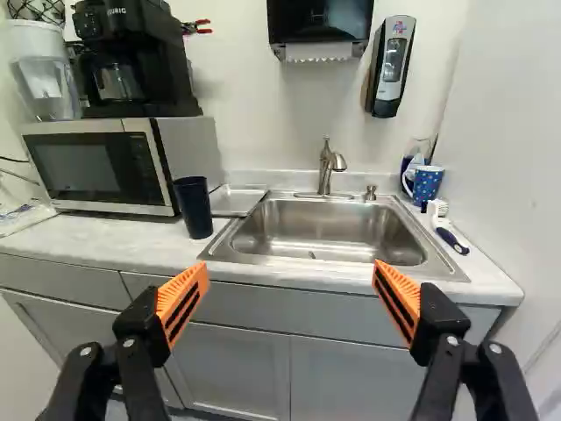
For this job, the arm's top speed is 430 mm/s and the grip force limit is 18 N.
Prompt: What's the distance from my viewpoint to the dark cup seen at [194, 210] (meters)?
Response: 0.564 m, roughly.

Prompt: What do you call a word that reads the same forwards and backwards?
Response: A word that reads the same both ways is called a palindrome.

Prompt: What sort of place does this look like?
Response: It looks like a small kitchen or break room area with a pale countertop over grey cabinets.

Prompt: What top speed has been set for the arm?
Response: The arm's top speed is set to 430 mm/s.

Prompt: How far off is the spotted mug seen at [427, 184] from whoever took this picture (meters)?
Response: Somewhere near 0.731 m.

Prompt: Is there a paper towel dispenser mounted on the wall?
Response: Yes, there is.

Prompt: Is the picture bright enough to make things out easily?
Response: Yes, the scene is brightly and fairly evenly lit, though fine details look a little soft.

